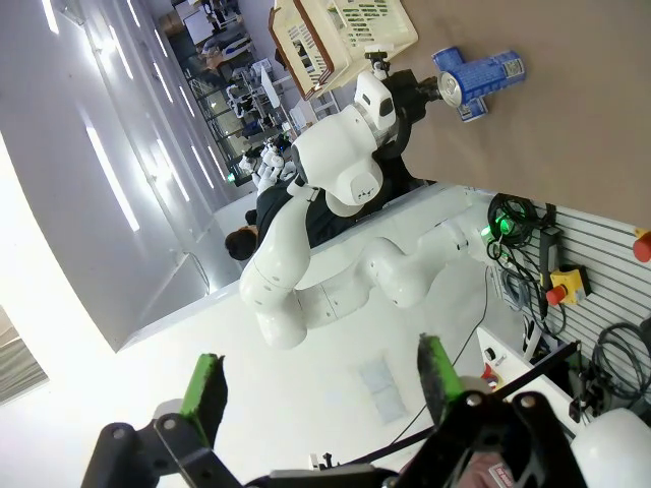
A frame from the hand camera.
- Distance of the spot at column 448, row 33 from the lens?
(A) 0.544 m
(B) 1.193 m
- A
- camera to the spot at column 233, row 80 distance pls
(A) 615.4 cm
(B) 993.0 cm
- A
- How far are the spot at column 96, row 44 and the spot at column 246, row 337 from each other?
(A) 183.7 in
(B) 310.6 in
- A
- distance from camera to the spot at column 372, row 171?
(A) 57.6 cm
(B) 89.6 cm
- A
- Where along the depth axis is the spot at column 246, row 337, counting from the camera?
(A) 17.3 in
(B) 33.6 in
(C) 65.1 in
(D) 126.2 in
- C
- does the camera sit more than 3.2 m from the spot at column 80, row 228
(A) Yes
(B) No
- B
